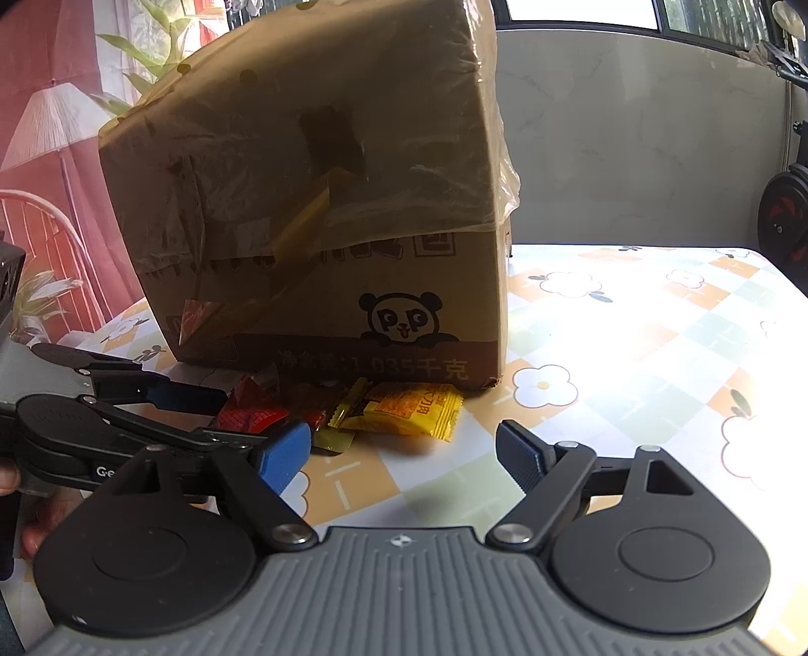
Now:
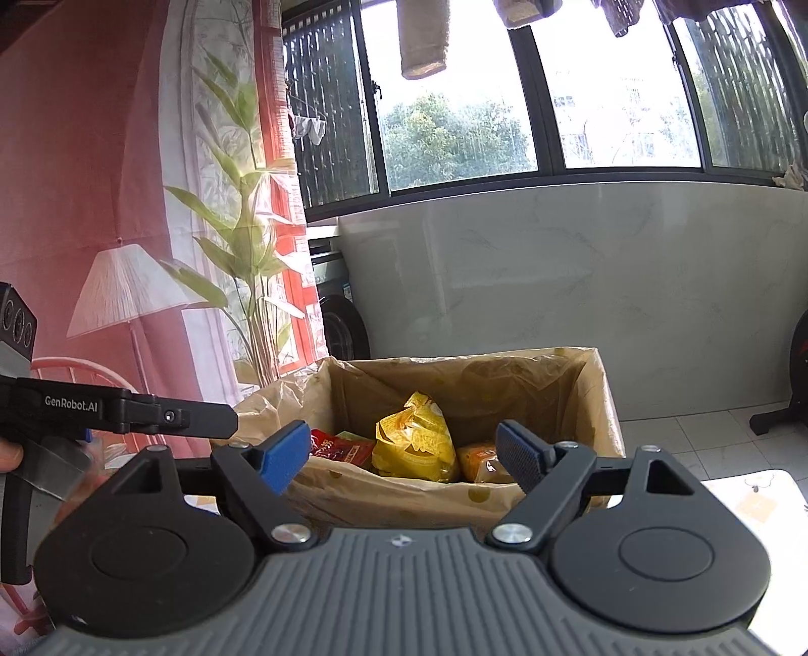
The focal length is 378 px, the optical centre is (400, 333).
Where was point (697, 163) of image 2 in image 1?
[653, 25]
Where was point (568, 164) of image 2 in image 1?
[513, 15]
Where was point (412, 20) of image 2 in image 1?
out of view
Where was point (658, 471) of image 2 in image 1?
on the gripper
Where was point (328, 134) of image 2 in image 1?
[268, 7]
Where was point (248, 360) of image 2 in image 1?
hidden
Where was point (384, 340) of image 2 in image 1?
hidden
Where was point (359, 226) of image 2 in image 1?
hidden
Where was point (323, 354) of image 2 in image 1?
hidden
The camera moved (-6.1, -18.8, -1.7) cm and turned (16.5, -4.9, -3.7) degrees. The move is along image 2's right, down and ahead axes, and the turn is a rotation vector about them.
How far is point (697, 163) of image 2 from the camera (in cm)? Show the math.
Match in image 1: (653, 25)
Lens distortion: too large to triangulate
Depth ≈ 111.5 cm
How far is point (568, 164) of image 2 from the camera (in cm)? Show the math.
Match in image 1: (513, 15)
Lens distortion: too large to triangulate
Depth ≈ 133.5 cm
